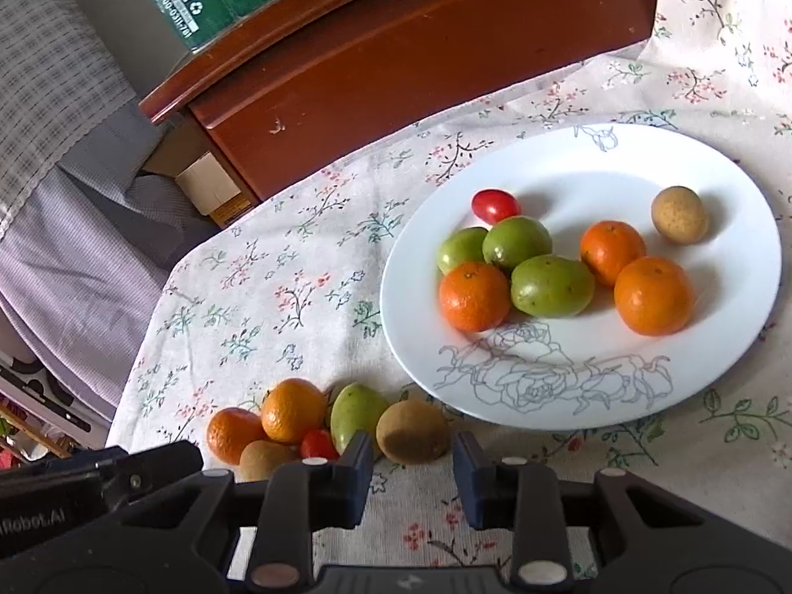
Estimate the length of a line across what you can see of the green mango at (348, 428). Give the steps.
Actual size ≈ 3.1 cm
Edge pixels: (337, 451), (369, 387)
Size in pixels = √((369 - 337)² + (451 - 387)²) = 72 px
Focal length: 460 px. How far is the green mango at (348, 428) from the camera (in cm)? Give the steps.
Distance = focal length × actual size / size in pixels = 460 × 3.1 / 72 = 19.8 cm
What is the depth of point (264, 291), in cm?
33.2
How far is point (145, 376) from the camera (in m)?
0.341
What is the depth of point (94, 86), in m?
0.447
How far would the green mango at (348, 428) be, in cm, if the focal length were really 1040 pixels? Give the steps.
Distance = focal length × actual size / size in pixels = 1040 × 3.1 / 72 = 44.8 cm
